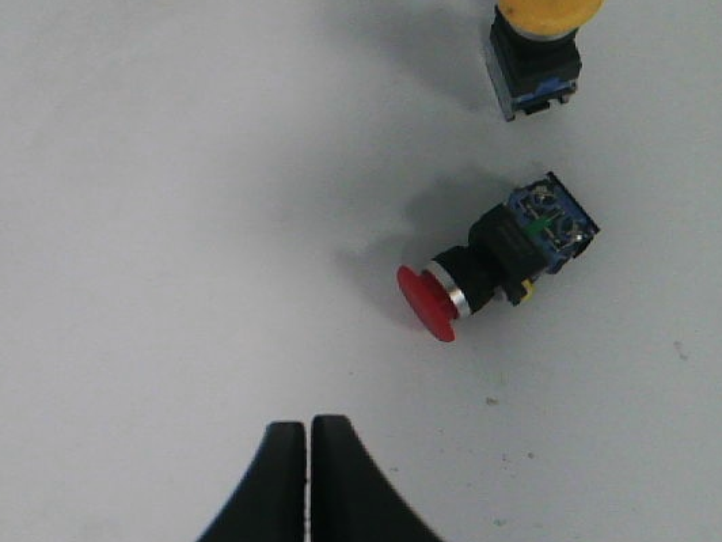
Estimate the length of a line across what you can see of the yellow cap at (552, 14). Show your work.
Physical span ≈ 3.2 cm
Edge pixels: (504, 14), (593, 14)
Span in pixels = 593 − 504 = 89 px
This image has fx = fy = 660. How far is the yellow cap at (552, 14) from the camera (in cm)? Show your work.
Distance from the camera = focal length × physical span / span in pixels = 660 × 3.2 / 89 = 23.7 cm
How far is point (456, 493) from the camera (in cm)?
29.3
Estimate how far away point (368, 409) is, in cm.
30.6
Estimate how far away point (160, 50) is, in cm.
36.3
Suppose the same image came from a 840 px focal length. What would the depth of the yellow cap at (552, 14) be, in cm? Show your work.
Distance from the camera = focal length × physical span / span in pixels = 840 × 3.2 / 89 = 30.2 cm
